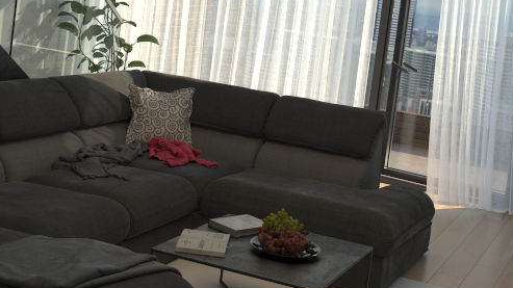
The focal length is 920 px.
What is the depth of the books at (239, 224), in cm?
403.1
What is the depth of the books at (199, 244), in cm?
373.1
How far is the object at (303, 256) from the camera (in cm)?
377.6
